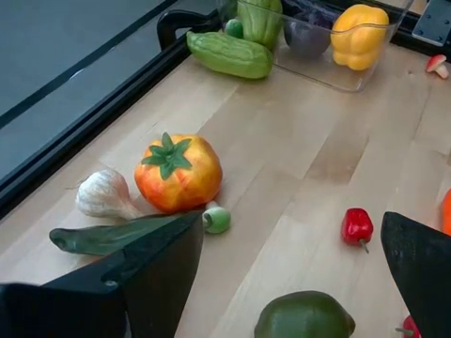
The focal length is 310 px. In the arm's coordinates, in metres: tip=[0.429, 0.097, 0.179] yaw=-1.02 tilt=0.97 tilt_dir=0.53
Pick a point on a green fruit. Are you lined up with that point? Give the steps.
Green fruit: pixel (303, 314)
Going straight down, the gripper lands at: (275, 310)
Error right in the picture ≈ 0.021 m
Error up in the picture ≈ -0.005 m
Picture right, in the arm's axes = (cos(yaw), sin(yaw)) = (cos(-1.02), sin(-1.02)) = (0.523, -0.852)
Picture up, in the arm's axes = (-sin(yaw), cos(yaw)) = (0.852, 0.523)
Move = error right · picture right + error up · picture up = 0.021 · (0.523, -0.852) + (-0.005) · (0.852, 0.523) = (0.007, -0.021) m
Target = tip + move = (0.429, 0.097) + (0.007, -0.021) = (0.436, 0.076) m
Distance to move = √(0.007² + (-0.021)²) = 0.022 m
Lined up (within 0.02 m)? 0.022 ≥ 0.02, so no
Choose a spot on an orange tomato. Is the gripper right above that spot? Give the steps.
Orange tomato: pixel (178, 175)
Going straight down, the gripper lands at: (275, 310)
Error right in the picture ≈ -0.087 m
Error up in the picture ≈ 0.106 m
Picture right, in the arm's axes = (cos(yaw), sin(yaw)) = (cos(-1.02), sin(-1.02)) = (0.523, -0.852)
Picture up, in the arm's axes = (-sin(yaw), cos(yaw)) = (0.852, 0.523)
Move = error right · picture right + error up · picture up = -0.087 · (0.523, -0.852) + 0.106 · (0.852, 0.523) = (0.045, 0.130) m
Target = tip + move = (0.429, 0.097) + (0.045, 0.130) = (0.474, 0.227) m
Distance to move = √(0.045² + 0.130²) = 0.138 m
Lined up (within 0.02 m)? 0.138 ≥ 0.02, so no
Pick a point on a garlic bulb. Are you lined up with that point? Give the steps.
Garlic bulb: pixel (102, 200)
Going straight down, the gripper lands at: (275, 310)
Error right in the picture ≈ -0.159 m
Error up in the picture ≈ 0.093 m
Picture right, in the arm's axes = (cos(yaw), sin(yaw)) = (cos(-1.02), sin(-1.02)) = (0.523, -0.852)
Picture up, in the arm's axes = (-sin(yaw), cos(yaw)) = (0.852, 0.523)
Move = error right · picture right + error up · picture up = -0.159 · (0.523, -0.852) + 0.093 · (0.852, 0.523) = (-0.004, 0.184) m
Target = tip + move = (0.429, 0.097) + (-0.004, 0.184) = (0.425, 0.281) m
Distance to move = √((-0.004)² + 0.184²) = 0.184 m
Lined up (within 0.02 m)? 0.184 ≥ 0.02, so no
